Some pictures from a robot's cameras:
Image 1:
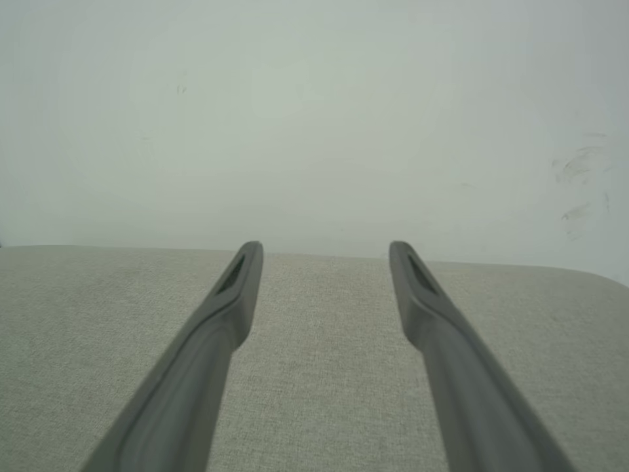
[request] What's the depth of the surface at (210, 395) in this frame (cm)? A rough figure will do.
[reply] Around 7 cm.
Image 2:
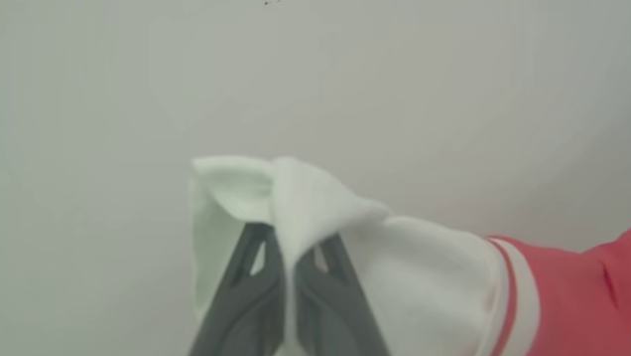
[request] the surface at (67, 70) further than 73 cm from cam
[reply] No.
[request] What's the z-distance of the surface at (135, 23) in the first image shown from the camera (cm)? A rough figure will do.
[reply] Around 58 cm.
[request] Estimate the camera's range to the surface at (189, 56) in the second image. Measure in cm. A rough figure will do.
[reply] Around 34 cm.
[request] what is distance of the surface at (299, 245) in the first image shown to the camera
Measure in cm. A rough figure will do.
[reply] Around 71 cm.
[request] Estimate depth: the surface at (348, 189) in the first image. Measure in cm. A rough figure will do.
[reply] Around 64 cm.
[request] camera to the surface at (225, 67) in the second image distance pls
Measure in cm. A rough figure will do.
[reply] Around 35 cm.
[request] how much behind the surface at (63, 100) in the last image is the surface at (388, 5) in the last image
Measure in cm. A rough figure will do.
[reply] Around 5 cm.
